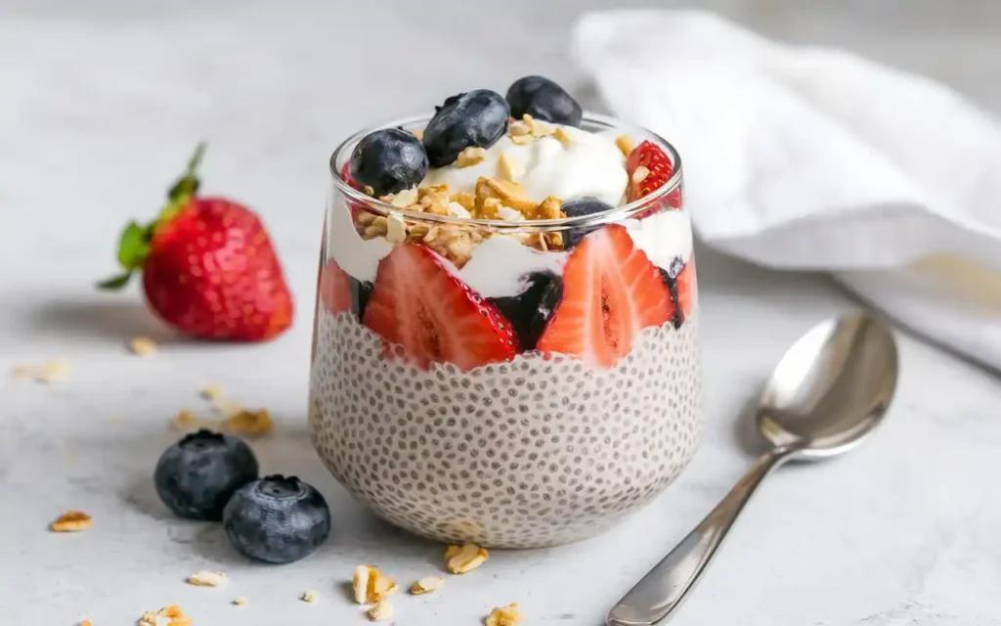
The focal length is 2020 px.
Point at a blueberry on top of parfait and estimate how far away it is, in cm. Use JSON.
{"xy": [465, 125], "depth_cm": 36.8}
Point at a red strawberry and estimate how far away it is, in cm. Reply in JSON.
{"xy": [207, 266], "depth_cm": 47.3}
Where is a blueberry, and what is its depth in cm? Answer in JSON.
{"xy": [277, 519], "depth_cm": 37.9}
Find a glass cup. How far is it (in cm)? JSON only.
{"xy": [523, 388], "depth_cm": 35.7}
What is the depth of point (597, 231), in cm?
35.1
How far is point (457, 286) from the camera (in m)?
0.35
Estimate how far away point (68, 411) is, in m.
0.45
